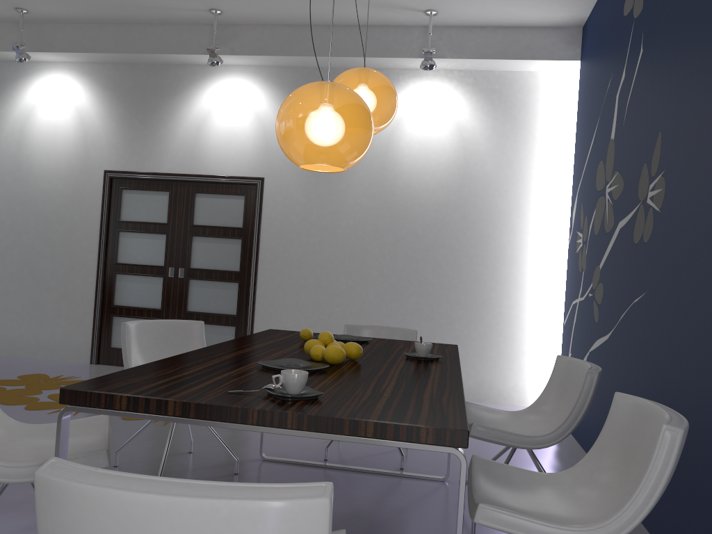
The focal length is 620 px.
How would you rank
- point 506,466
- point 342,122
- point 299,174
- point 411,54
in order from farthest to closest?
1. point 299,174
2. point 411,54
3. point 506,466
4. point 342,122

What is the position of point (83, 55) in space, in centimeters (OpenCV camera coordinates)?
(-281, -218, 636)

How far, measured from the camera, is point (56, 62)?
6650mm

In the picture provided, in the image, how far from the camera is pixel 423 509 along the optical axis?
122 inches

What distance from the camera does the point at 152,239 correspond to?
21.3ft

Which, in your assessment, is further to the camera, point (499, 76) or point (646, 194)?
point (499, 76)

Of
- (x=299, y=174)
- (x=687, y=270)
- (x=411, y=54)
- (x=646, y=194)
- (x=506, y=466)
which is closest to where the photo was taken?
(x=506, y=466)

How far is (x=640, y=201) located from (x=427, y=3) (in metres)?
2.79

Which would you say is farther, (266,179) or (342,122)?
(266,179)

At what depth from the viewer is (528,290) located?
5.87 meters

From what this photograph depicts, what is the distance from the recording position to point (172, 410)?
65.6 inches

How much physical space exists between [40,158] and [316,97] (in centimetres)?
566

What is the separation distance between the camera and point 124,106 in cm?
652

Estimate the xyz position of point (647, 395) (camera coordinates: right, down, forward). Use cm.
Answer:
(148, 66, 314)

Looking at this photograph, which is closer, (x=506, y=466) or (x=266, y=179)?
(x=506, y=466)

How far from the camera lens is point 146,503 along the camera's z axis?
3.11 feet

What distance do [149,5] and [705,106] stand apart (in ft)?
16.1

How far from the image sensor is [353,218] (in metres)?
6.13

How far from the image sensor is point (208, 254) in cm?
639

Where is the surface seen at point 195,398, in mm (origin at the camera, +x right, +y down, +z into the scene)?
(-440, 362, 1693)

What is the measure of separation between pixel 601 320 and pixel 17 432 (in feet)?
11.4

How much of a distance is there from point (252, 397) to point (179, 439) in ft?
8.26

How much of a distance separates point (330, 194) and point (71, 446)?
426cm
